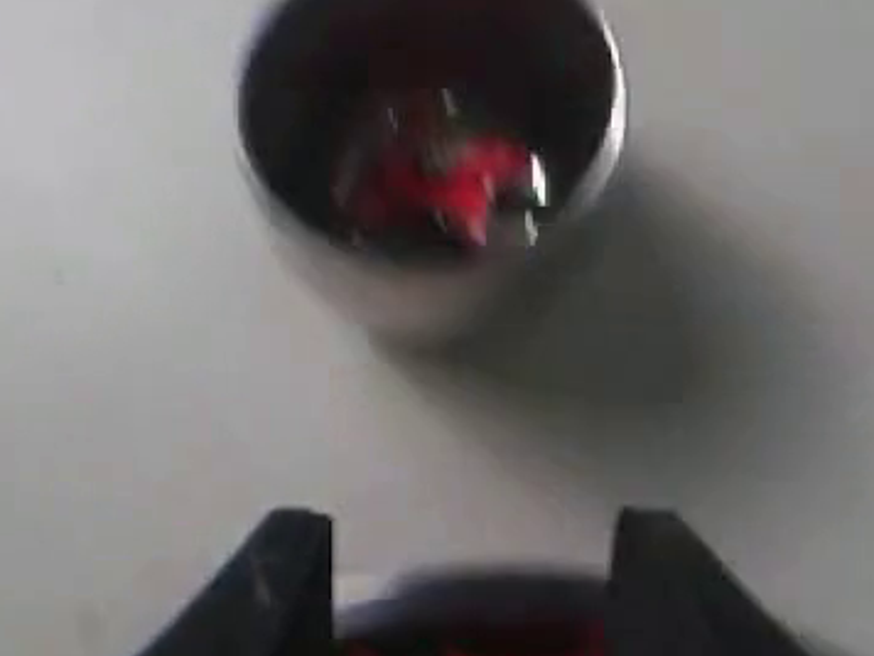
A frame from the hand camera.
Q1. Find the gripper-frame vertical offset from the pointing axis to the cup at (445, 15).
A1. 3.8cm up

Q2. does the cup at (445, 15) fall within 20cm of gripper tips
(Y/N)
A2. Y

